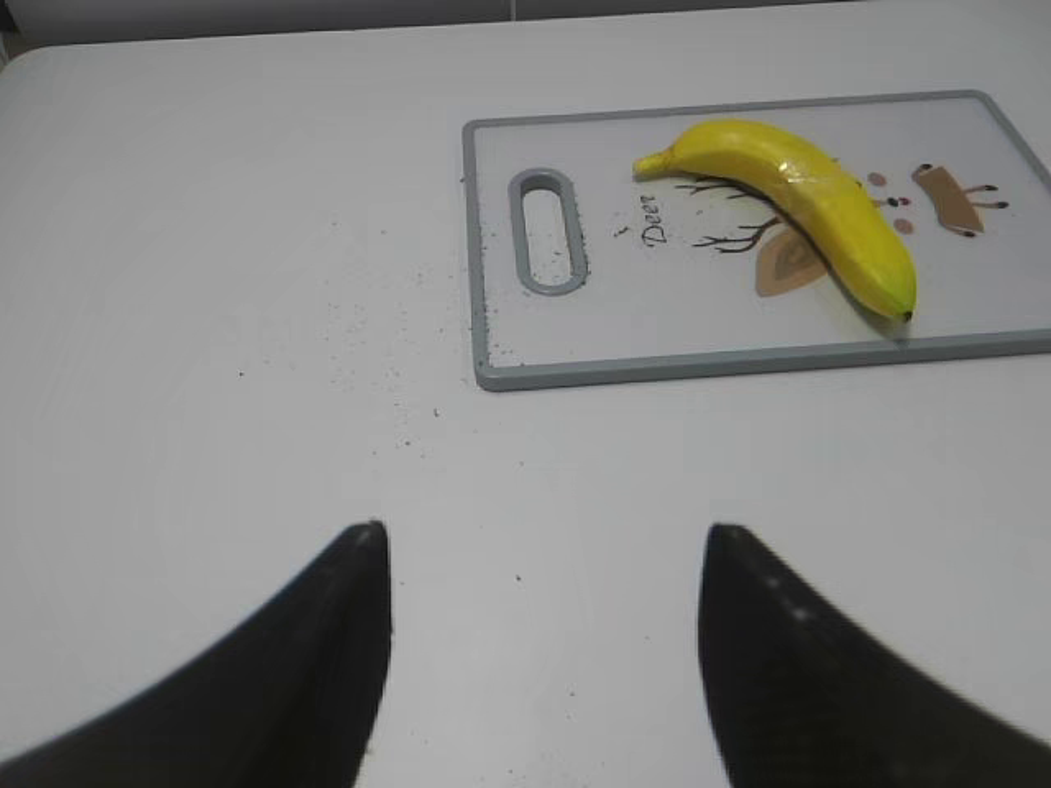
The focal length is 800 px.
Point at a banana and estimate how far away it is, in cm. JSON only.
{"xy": [812, 189], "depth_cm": 44.7}
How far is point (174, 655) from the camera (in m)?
0.335
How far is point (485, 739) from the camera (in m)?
0.310
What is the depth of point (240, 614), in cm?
34.5
